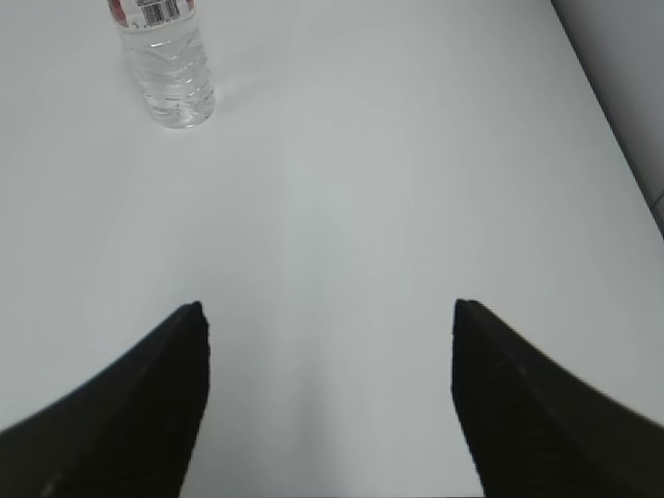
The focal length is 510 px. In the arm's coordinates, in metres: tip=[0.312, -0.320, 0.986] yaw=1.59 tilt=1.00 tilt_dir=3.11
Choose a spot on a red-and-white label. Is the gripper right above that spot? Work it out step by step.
Red-and-white label: at (132, 15)
Where the gripper would land: (293, 473)
Error right in the image: about -0.126 m
Error up in the image: about 0.288 m
Image right, in the arm's axes = (cos(yaw), sin(yaw)) = (cos(1.59), sin(1.59)) = (-0.019, 1.000)
Image up, in the arm's axes = (-sin(yaw), cos(yaw)) = (-1.000, -0.019)
Move = error right * image right + error up * image up = -0.126 * (-0.019, 1.000) + 0.288 * (-1.000, -0.019) = (-0.286, -0.131) m
New position = tip + move = (0.312, -0.320) + (-0.286, -0.131) = (0.026, -0.451) m
Distance to move = sqrt((-0.286)^2 + (-0.131)^2) = 0.315 m
Lined up (within 0.02 m)? 0.315 >= 0.02, so no
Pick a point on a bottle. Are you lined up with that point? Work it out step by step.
Bottle: at (158, 30)
Where the gripper would land: (293, 473)
Error right in the image: about -0.110 m
Error up in the image: about 0.288 m
Image right, in the arm's axes = (cos(yaw), sin(yaw)) = (cos(1.59), sin(1.59)) = (-0.019, 1.000)
Image up, in the arm's axes = (-sin(yaw), cos(yaw)) = (-1.000, -0.019)
Move = error right * image right + error up * image up = -0.110 * (-0.019, 1.000) + 0.288 * (-1.000, -0.019) = (-0.286, -0.115) m
New position = tip + move = (0.312, -0.320) + (-0.286, -0.115) = (0.026, -0.435) m
Distance to move = sqrt((-0.286)^2 + (-0.115)^2) = 0.308 m
Lined up (within 0.02 m)? 0.308 >= 0.02, so no
